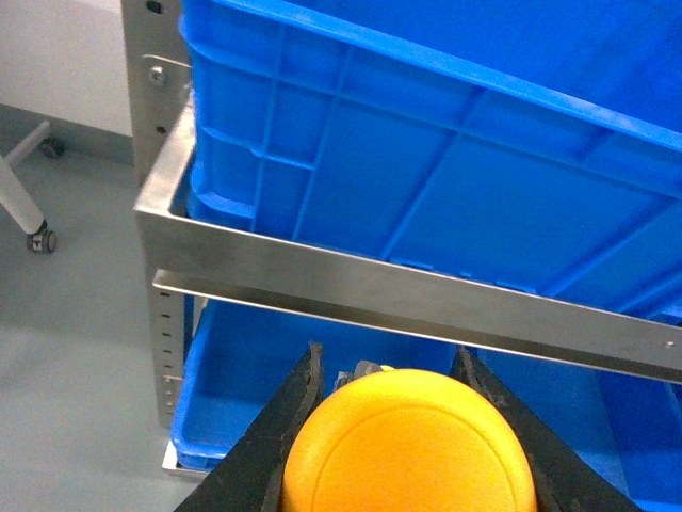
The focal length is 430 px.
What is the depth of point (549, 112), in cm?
20.0
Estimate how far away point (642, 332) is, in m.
0.357
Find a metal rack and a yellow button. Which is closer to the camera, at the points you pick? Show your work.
Metal rack: pixel (195, 258), depth ≈ 29.7 cm
Yellow button: pixel (403, 440), depth ≈ 6.2 cm
Compare the depths: 6.2 < 29.7
Closer: yellow button
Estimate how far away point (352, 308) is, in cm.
34.3
